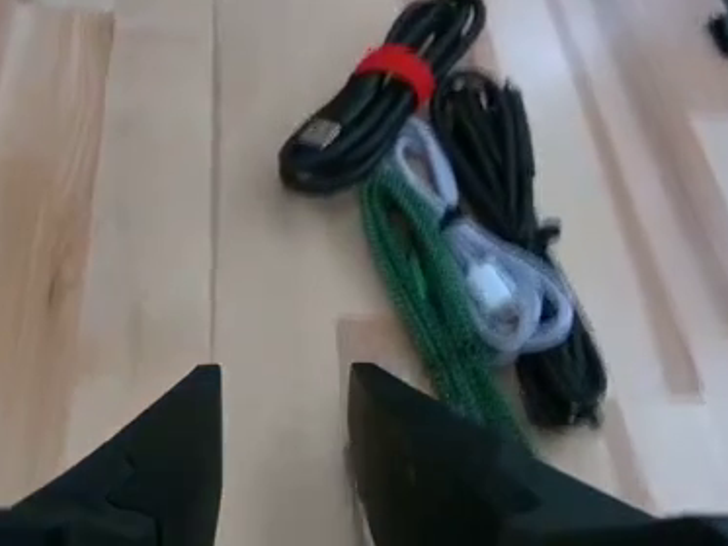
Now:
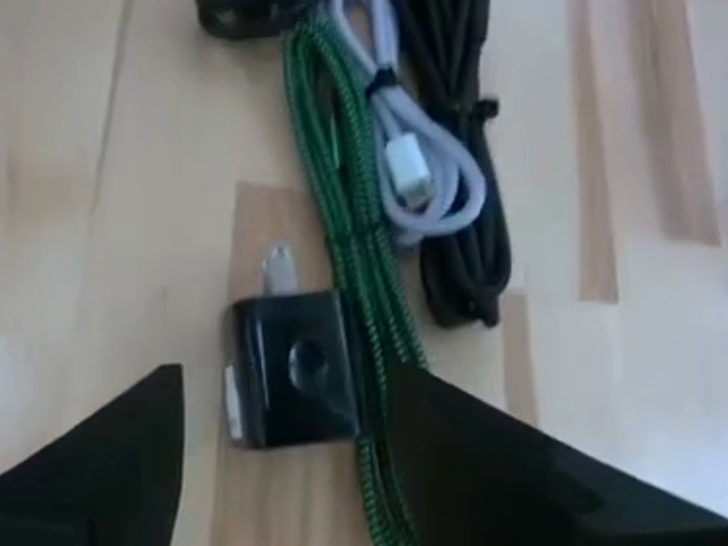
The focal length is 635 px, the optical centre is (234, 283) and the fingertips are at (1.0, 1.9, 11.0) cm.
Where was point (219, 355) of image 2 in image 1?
[350, 491]
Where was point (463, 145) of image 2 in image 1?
[536, 266]
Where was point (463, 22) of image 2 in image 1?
[512, 161]
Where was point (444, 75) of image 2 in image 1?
[503, 207]
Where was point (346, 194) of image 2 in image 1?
[437, 320]
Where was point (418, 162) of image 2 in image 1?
[500, 286]
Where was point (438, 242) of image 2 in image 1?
[533, 357]
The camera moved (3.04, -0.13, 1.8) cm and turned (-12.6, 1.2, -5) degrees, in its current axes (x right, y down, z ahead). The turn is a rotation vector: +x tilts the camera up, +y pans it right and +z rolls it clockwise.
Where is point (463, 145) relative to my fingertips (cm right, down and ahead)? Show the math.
Same point in image 1: (536, 266)
Lens distortion: small
Without the rotation = (536, 266) rotated by (12.6, -1.2, 5) degrees = (534, 151)
Shift in x = 534 - 463 = 71 px
Pixels from centre = 534 - 234 = 300 px
Depth = (focal length × move right - pixels from centre × move ahead) / shift = (635 × 3.04 - 300 × 1.8) / 71 = (1930.4 - 540) / 71 = 1390.4 / 71 = 19.6 cm
Right of the camera = (x - centre x) × depth / focal length = (463 - 234) × 19.6 / 635 = 7.1 cm
Down from the camera = (y - centre y) × depth / focal length = (145 - 283) × 19.6 / 635 = -4.3 cm
Offset = (right, down, depth) - fingertips = (7.1, -4.3, 19.6) - (1.0, 1.9, 11.0) = (6.1, -6.2, 8.6) cm
If I closed now, would that point be between the fingertips? no
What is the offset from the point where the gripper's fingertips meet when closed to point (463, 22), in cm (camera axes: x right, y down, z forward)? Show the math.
Same point in image 1: (512, 161)
Lens distortion: small
Without the rotation = (512, 161) rotated by (12.6, -1.2, 5) degrees = (530, 36)
Shift in x = 530 - 463 = 67 px
Pixels from centre = 530 - 234 = 296 px
Depth = (focal length × move right - pixels from centre × move ahead) / shift = (635 × 3.04 - 296 × 1.8) / 67 = (1930.4 - 532.8) / 67 = 1397.6 / 67 = 20.9 cm
Right of the camera = (x - centre x) × depth / focal length = (463 - 234) × 20.9 / 635 = 7.5 cm
Down from the camera = (y - centre y) × depth / focal length = (22 - 283) × 20.9 / 635 = -8.6 cm
Offset = (right, down, depth) - fingertips = (7.5, -8.6, 20.9) - (1.0, 1.9, 11.0) = (6.5, -10.5, 9.9) cm
If I closed now, would that point be between the fingertips? no
